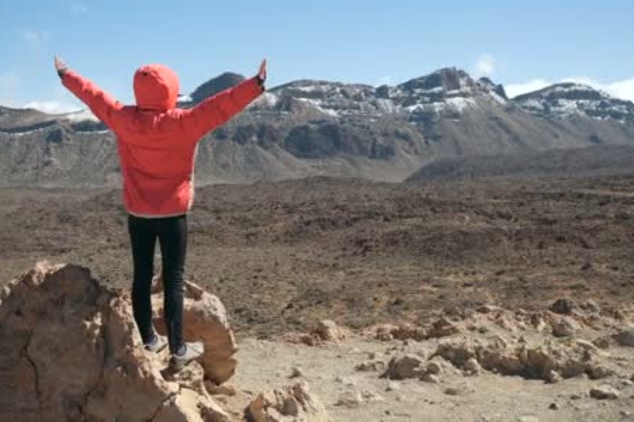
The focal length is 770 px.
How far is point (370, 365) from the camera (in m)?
8.141
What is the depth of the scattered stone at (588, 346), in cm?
839.8
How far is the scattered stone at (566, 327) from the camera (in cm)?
1035.2
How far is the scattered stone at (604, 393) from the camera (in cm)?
664.8
